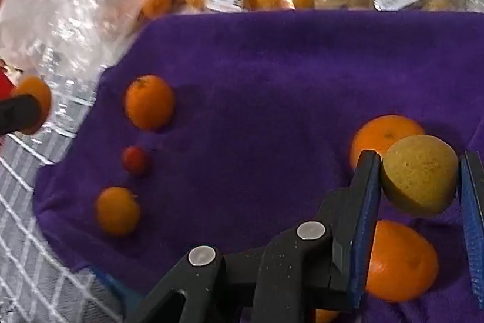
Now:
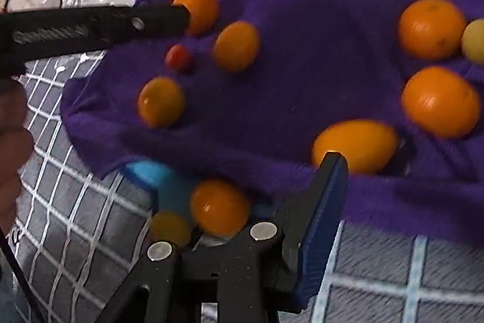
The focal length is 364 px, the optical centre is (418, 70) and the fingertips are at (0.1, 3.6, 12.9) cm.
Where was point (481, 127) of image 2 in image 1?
[444, 281]
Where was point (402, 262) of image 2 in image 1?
out of view
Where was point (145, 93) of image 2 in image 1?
[101, 201]
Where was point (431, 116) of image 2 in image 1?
[379, 282]
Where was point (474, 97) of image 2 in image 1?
[431, 258]
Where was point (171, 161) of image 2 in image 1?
[128, 280]
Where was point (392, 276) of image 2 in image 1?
out of view
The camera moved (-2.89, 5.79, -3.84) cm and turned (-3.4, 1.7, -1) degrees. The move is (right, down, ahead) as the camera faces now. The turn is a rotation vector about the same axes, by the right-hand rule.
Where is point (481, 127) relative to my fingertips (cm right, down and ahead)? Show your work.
Same point in image 1: (444, 281)
Lens distortion: too large to triangulate
Depth by eye ≈ 19.5 cm
Right of the camera = (x - centre x) × depth / focal length = (481 - 418) × 19.5 / 364 = 3.4 cm
Down from the camera = (y - centre y) × depth / focal length = (127 - 70) × 19.5 / 364 = 3.1 cm
From the fingertips = (right, down, depth) - fingertips = (3.4, 3.1, 19.5) - (0.1, 3.6, 12.9) = (3.3, -0.5, 6.6) cm
Would the fingertips close on that exact spot? no
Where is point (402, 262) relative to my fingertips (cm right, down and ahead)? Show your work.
Same point in image 1: out of view, so can't triangulate
Depth by eye ≈ 15.7 cm
Right of the camera ≈ -0.8 cm
Down from the camera ≈ 9.2 cm
From the fingertips = (right, down, depth) - fingertips = (-0.8, 9.2, 15.7) - (0.1, 3.6, 12.9) = (-0.9, 5.6, 2.8) cm
Would the fingertips close on that exact spot? no
